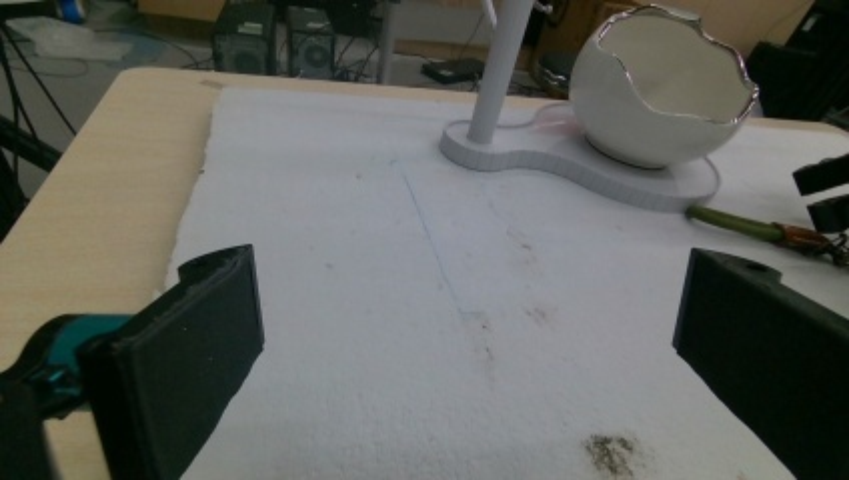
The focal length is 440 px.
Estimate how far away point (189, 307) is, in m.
0.063
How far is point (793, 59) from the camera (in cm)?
249.8
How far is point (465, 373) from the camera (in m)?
0.194
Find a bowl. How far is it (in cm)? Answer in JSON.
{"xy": [661, 89], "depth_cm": 39.1}
